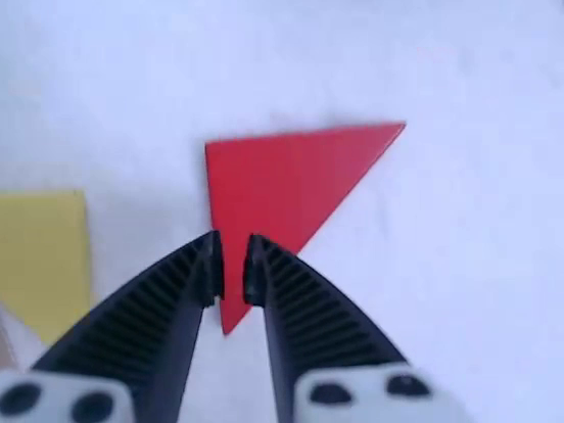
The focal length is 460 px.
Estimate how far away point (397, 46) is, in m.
0.16
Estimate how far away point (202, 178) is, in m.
0.17
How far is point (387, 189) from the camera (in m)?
0.17
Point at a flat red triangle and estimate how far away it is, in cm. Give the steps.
Pixel: (289, 178)
Edge pixels: (212, 141), (317, 230)
Apparent span = √((317 − 212)² + (230 − 141)²) = 138 px
Actual span ≈ 5.0 cm
Distance = focal length × actual span ÷ apparent span = 460 × 5.0 ÷ 138 = 16.7 cm
